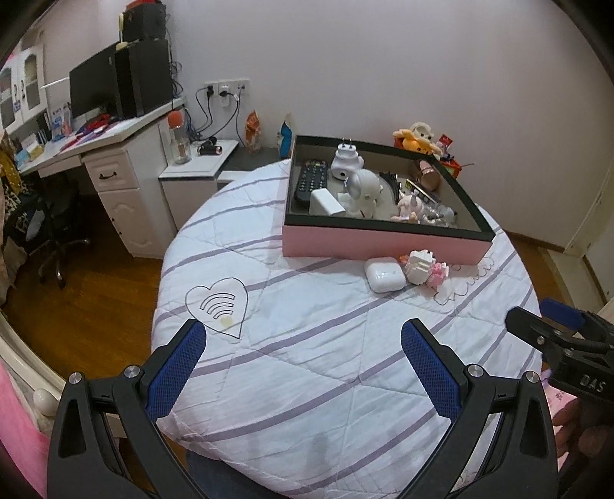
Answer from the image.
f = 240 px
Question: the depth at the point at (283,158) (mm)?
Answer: About 1092 millimeters from the camera.

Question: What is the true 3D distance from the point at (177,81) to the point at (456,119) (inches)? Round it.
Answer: 60 inches

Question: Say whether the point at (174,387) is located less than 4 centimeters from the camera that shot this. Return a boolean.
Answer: False

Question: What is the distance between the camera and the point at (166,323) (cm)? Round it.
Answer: Its depth is about 20 centimeters.

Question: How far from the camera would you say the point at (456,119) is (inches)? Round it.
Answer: The point at (456,119) sits about 37 inches away.

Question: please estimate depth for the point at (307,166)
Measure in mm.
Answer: Around 384 millimeters.

